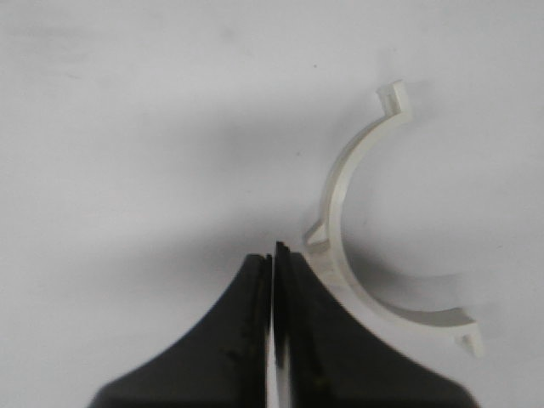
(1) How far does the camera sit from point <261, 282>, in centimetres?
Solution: The camera is 10 cm from point <261, 282>.
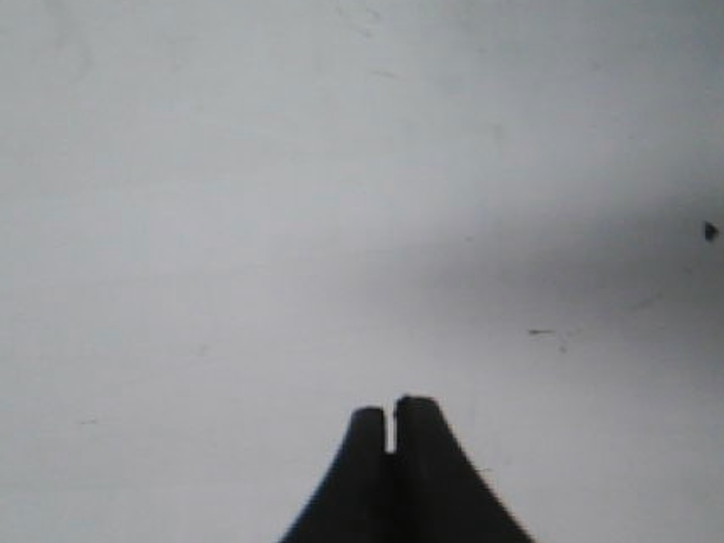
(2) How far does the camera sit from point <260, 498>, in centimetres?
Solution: The camera is 29 cm from point <260, 498>.
